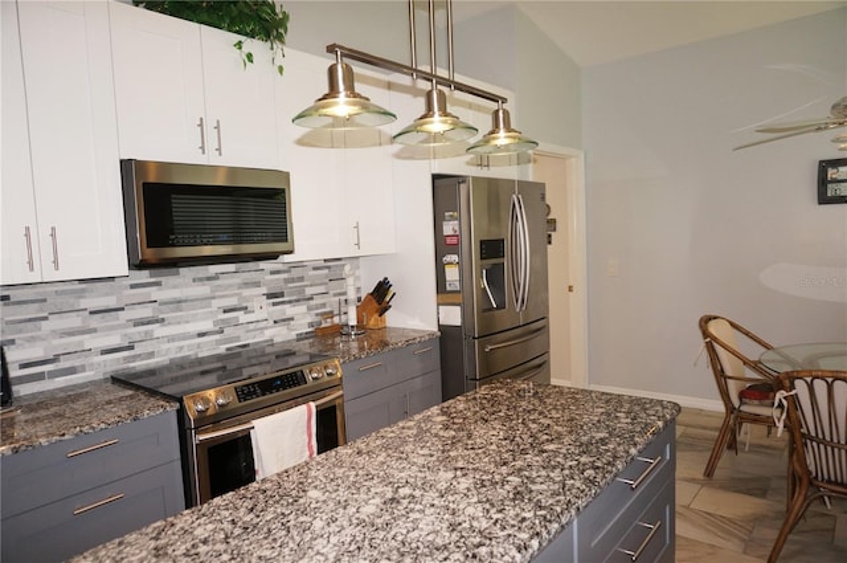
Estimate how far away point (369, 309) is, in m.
3.43
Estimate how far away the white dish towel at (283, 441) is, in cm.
229.9
